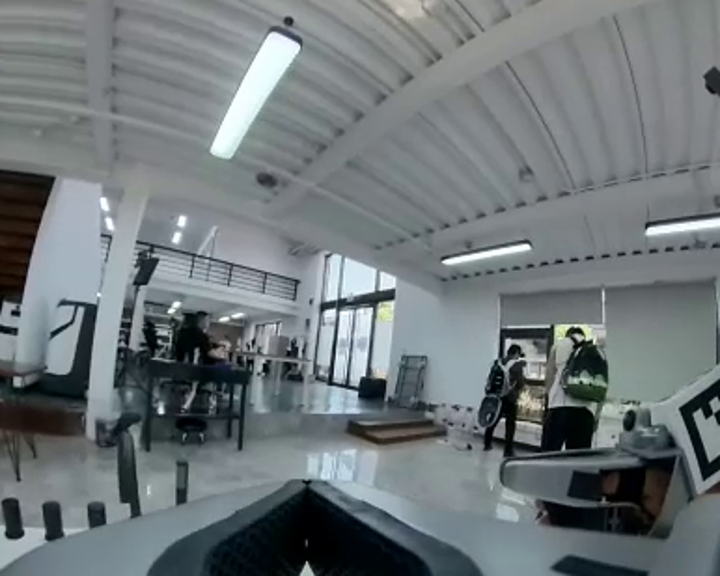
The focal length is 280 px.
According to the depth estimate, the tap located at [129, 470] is 0.31 metres from the camera.
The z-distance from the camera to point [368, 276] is 5.85 metres.
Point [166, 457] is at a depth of 1.82 metres.
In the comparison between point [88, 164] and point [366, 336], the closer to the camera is point [88, 164].
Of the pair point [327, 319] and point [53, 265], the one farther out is point [327, 319].
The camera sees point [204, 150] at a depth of 2.47 metres.
